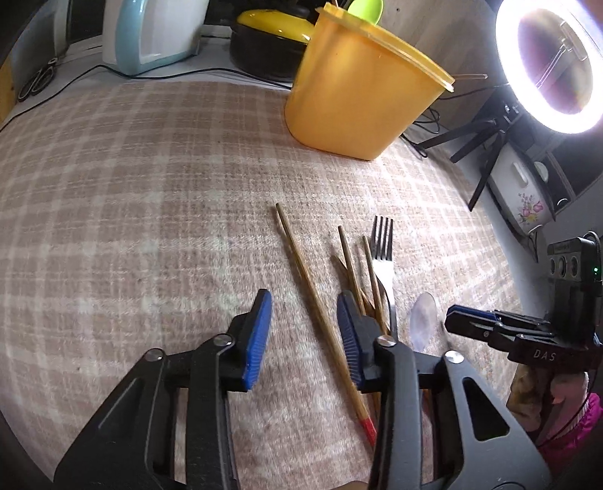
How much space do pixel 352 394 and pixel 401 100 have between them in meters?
0.242

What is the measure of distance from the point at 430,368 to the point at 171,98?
30.3cm

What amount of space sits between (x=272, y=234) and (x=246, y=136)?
107mm

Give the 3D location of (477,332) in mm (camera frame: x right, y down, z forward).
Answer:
(140, 75, 135)

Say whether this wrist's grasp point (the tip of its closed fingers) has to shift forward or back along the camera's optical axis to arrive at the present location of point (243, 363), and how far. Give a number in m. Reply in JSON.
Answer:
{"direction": "back", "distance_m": 0.064}

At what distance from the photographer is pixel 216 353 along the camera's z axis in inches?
2.64

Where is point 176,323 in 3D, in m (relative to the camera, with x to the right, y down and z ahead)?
(-0.074, 0.050, 0.116)

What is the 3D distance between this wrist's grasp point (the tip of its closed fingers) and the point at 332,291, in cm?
4.1

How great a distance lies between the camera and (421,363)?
0.210 ft

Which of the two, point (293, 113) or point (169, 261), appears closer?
point (169, 261)

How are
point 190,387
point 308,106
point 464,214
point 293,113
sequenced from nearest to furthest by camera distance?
point 190,387 → point 308,106 → point 293,113 → point 464,214

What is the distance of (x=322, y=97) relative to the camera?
175 millimetres

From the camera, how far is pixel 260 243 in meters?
0.161

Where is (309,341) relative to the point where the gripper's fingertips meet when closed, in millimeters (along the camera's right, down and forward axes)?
(5, 33, 11)

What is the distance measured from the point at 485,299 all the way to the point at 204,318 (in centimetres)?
33.7

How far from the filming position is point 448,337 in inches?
7.40

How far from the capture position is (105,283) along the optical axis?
0.105 meters

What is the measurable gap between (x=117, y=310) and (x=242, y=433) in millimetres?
105

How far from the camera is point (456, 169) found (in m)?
0.399

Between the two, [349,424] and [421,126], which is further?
[421,126]

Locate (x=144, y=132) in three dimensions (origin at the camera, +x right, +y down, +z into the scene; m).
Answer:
(-0.147, -0.098, 0.162)

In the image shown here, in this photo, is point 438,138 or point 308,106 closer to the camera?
point 308,106

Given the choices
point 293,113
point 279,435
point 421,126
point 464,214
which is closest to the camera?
point 279,435

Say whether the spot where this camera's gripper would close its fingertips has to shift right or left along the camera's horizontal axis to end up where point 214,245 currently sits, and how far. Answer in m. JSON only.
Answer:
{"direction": "left", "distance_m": 0.058}

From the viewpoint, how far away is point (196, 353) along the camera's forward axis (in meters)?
0.065

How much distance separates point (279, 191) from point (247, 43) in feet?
0.754

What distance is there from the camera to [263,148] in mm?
205
